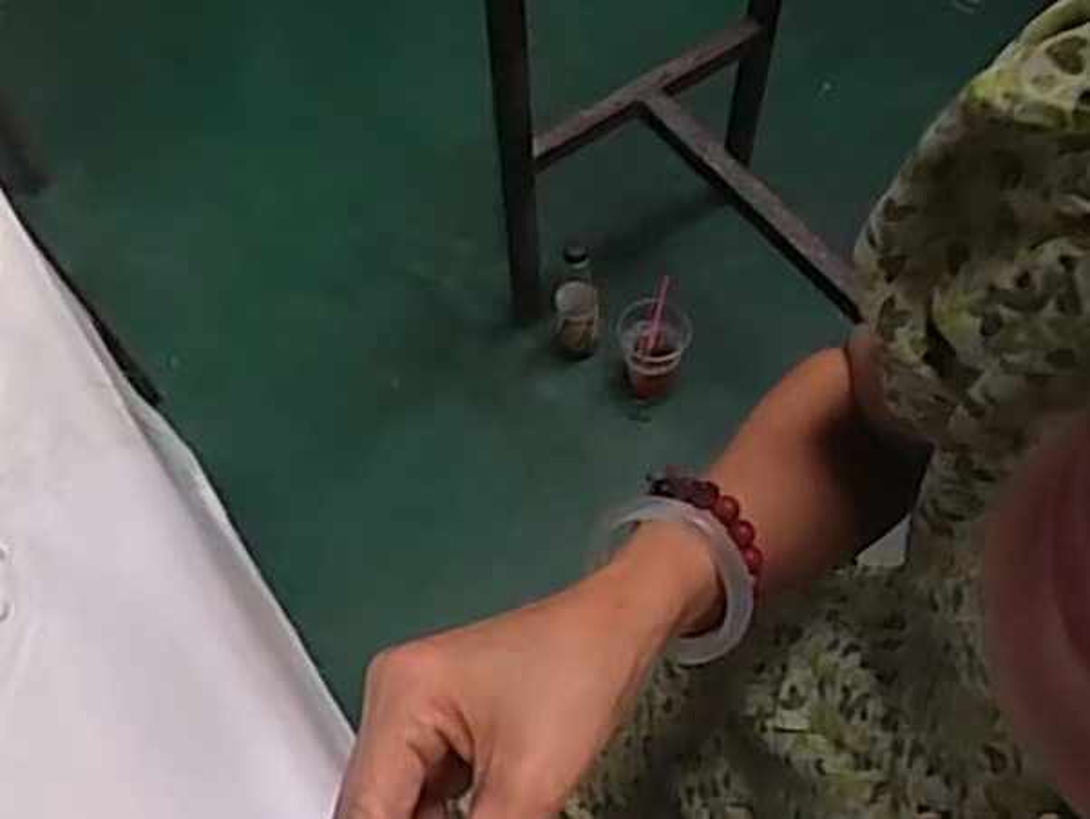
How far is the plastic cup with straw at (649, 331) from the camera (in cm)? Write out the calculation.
Endpoints: (642, 298), (666, 396)
Real size ~ 13.2 cm
Apparent size = sqrt((666 - 642)**2 + (396 - 298)**2) = 101 px
Focal length ~ 1120 px
Depth = focal length * real size / apparent size = 1120 * 13.2 / 101 = 146.4 cm
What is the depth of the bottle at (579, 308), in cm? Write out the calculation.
Endpoints: (577, 243), (576, 359)
Real size ~ 14.7 cm
Apparent size = sqrt((577 - 576)**2 + (359 - 243)**2) = 116 px
Depth = focal length * real size / apparent size = 1120 * 14.7 / 116 = 141.9 cm
